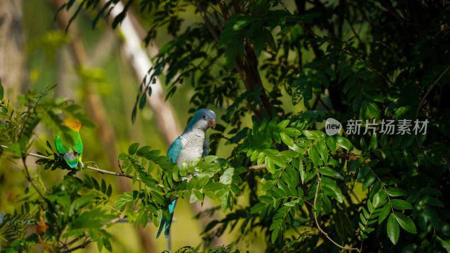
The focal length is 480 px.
width across the green leaf near (x=392, y=229): 2.3 centimeters
longest extent of the green leaf near (x=392, y=229): 5.4 centimeters
